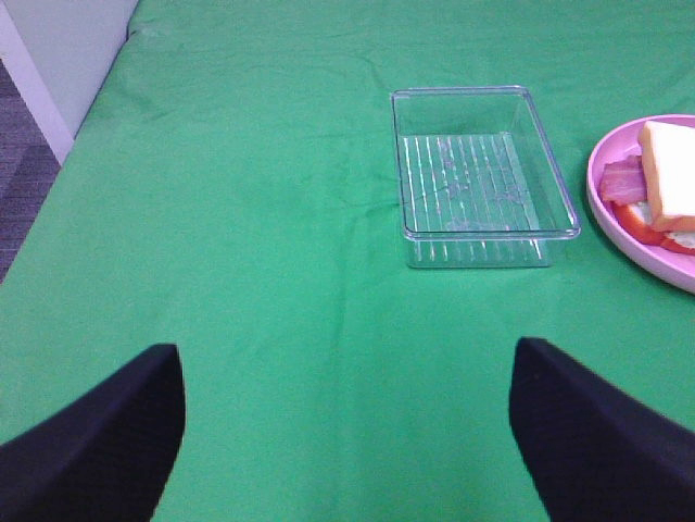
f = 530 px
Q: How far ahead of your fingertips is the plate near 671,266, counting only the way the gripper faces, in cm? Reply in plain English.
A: The gripper's remaining advance to be level with the plate near 671,266 is 26.5 centimetres.
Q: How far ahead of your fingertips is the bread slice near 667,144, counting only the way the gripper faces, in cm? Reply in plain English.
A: The gripper's remaining advance to be level with the bread slice near 667,144 is 35.1 centimetres.
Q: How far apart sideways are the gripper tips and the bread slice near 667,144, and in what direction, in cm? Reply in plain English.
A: Seen from the wrist camera, the bread slice near 667,144 is offset from the fingertips by 27.8 centimetres right.
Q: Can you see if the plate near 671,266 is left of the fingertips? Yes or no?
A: No
